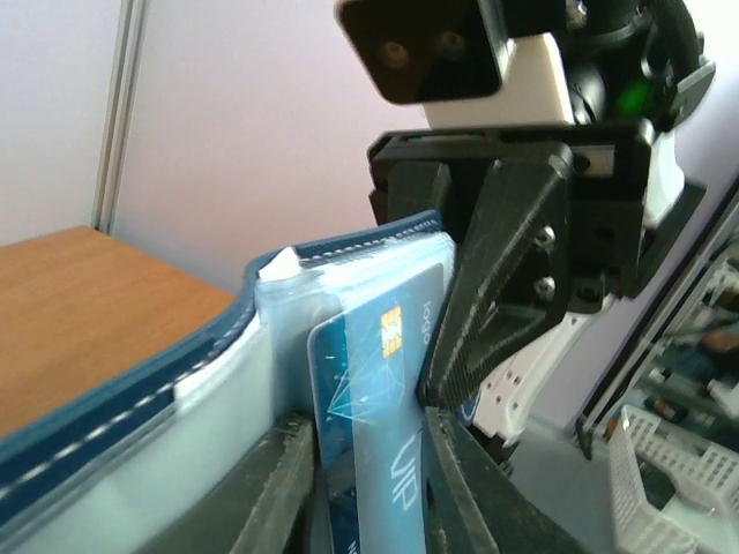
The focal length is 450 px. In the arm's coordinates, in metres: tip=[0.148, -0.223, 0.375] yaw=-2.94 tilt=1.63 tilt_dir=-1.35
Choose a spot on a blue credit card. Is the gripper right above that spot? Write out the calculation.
Blue credit card: pixel (375, 392)
Spot straight below the gripper: (368, 433)
Offset right in the image ~ -0.002 m
Offset up in the image ~ 0.002 m
Image right, in the arm's axes = (cos(yaw), sin(yaw)) = (cos(-2.94), sin(-2.94)) = (-0.980, -0.200)
Image up, in the arm's axes = (-sin(yaw), cos(yaw)) = (0.200, -0.980)
Move = offset right * image right + offset up * image up = -0.002 * (-0.980, -0.200) + 0.002 * (0.200, -0.980) = (0.002, -0.002) m
New position = tip + move = (0.148, -0.223) + (0.002, -0.002) = (0.150, -0.225) m
Distance to move = sqrt(0.002**2 + (-0.002)**2) = 0.003 m
Lined up (within 0.02 m)? 0.003 < 0.02, so yes
